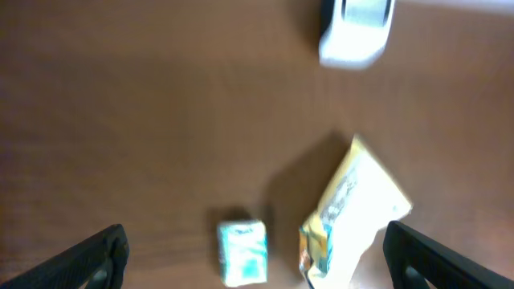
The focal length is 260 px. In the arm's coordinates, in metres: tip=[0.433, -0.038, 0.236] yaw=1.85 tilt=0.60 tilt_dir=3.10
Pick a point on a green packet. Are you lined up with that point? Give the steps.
Green packet: pixel (363, 201)
Going straight down, the gripper lands at: (216, 190)
Gap right in the picture ≈ 0.178 m
Gap up in the picture ≈ -0.011 m
Picture right, in the arm's axes = (cos(yaw), sin(yaw)) = (cos(1.85), sin(1.85)) = (-0.276, 0.961)
Picture up, in the arm's axes = (-sin(yaw), cos(yaw)) = (-0.961, -0.276)
Move = gap right × picture right + gap up × picture up = 0.178 × (-0.276, 0.961) + (-0.011) × (-0.961, -0.276) = (-0.039, 0.174) m
Target = tip + move = (0.433, -0.038) + (-0.039, 0.174) = (0.394, 0.136) m
Distance to move = √((-0.039)² + 0.174²) = 0.178 m
Lined up (within 0.02 m)? 0.178 ≥ 0.02, so no
